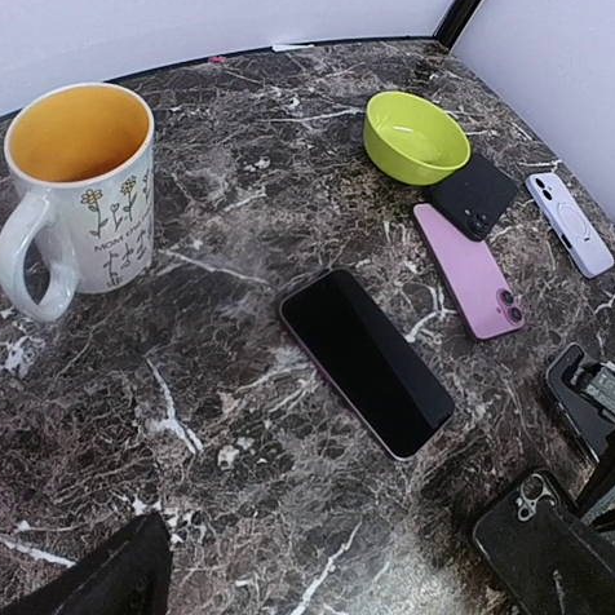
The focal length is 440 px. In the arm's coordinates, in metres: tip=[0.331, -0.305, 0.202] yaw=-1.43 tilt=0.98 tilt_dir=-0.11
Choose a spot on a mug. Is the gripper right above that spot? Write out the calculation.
Mug: pixel (80, 144)
Spot straight below the gripper: (244, 536)
Error right in the picture: about -0.143 m
Error up in the picture: about 0.214 m
Picture right, in the arm's axes = (cos(yaw), sin(yaw)) = (cos(-1.43), sin(-1.43)) = (0.140, -0.990)
Picture up, in the arm's axes = (-sin(yaw), cos(yaw)) = (0.990, 0.140)
Move = error right * picture right + error up * picture up = -0.143 * (0.140, -0.990) + 0.214 * (0.990, 0.140) = (0.192, 0.172) m
Goal = tip + move = (0.331, -0.305) + (0.192, 0.172) = (0.523, -0.133) m
Distance to move = sqrt(0.192^2 + 0.172^2) = 0.258 m
Lined up (within 0.02 m)? 0.258 >= 0.02, so no
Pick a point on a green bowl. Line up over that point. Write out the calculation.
Green bowl: pixel (416, 144)
Spot straight below the gripper: (244, 536)
Error right in the picture: about 0.146 m
Error up in the picture: about 0.378 m
Picture right, in the arm's axes = (cos(yaw), sin(yaw)) = (cos(-1.43), sin(-1.43)) = (0.140, -0.990)
Picture up, in the arm's axes = (-sin(yaw), cos(yaw)) = (0.990, 0.140)
Move = error right * picture right + error up * picture up = 0.146 * (0.140, -0.990) + 0.378 * (0.990, 0.140) = (0.395, -0.092) m
Goal = tip + move = (0.331, -0.305) + (0.395, -0.092) = (0.726, -0.397) m
Distance to move = sqrt(0.395^2 + (-0.092)^2) = 0.406 m
Already lined up (within 0.02 m)? 0.406 >= 0.02, so no
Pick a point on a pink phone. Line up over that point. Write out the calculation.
Pink phone: pixel (485, 299)
Spot straight below the gripper: (244, 536)
Error right in the picture: about 0.200 m
Error up in the picture: about 0.200 m
Picture right, in the arm's axes = (cos(yaw), sin(yaw)) = (cos(-1.43), sin(-1.43)) = (0.140, -0.990)
Picture up, in the arm's axes = (-sin(yaw), cos(yaw)) = (0.990, 0.140)
Move = error right * picture right + error up * picture up = 0.200 * (0.140, -0.990) + 0.200 * (0.990, 0.140) = (0.226, -0.170) m
Goal = tip + move = (0.331, -0.305) + (0.226, -0.170) = (0.557, -0.475) m
Distance to move = sqrt(0.226^2 + (-0.170)^2) = 0.283 m
Already lined up (within 0.02 m)? 0.283 >= 0.02, so no
